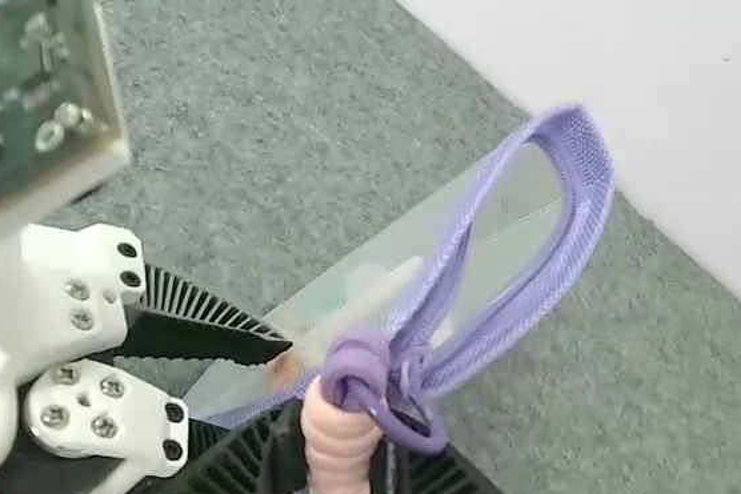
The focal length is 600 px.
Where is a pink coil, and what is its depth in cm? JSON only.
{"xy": [344, 438], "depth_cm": 11.9}
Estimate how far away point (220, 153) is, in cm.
38.1
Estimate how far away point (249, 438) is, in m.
0.120
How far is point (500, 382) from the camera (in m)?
0.397
